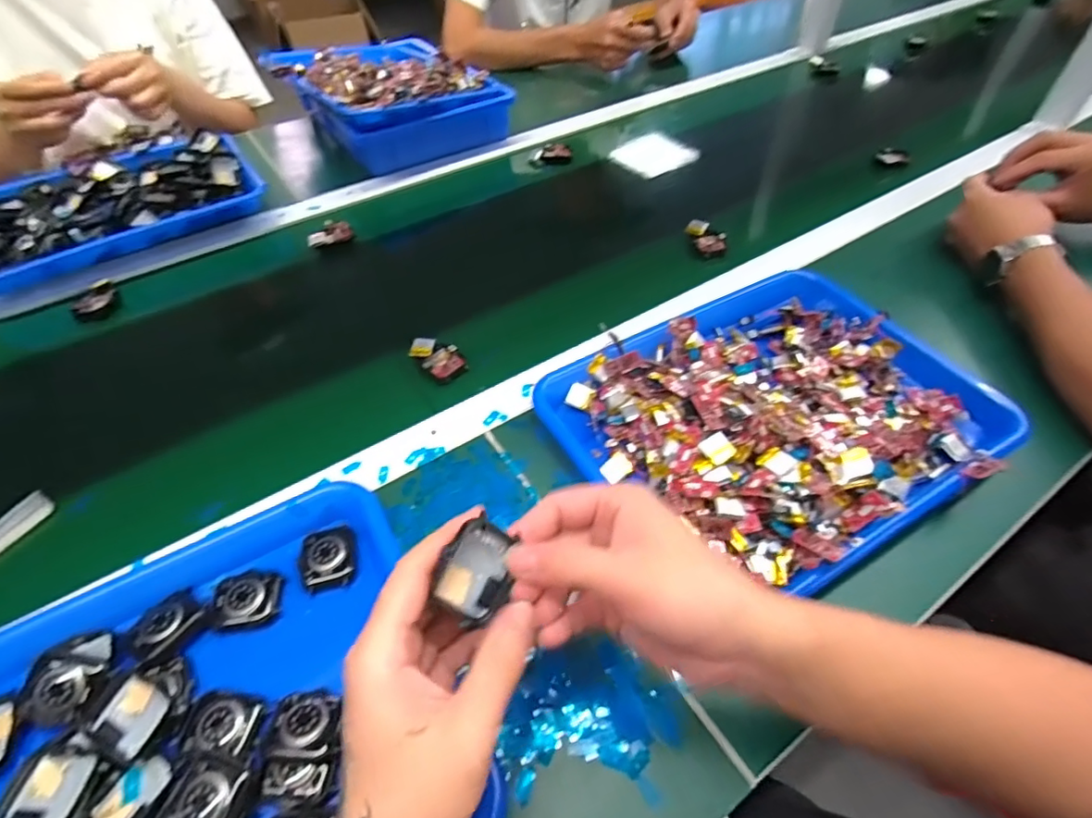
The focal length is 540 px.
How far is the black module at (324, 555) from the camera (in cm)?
38.3
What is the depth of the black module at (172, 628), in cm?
34.9
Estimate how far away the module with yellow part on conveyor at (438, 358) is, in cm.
51.3
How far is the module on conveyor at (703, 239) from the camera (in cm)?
63.2
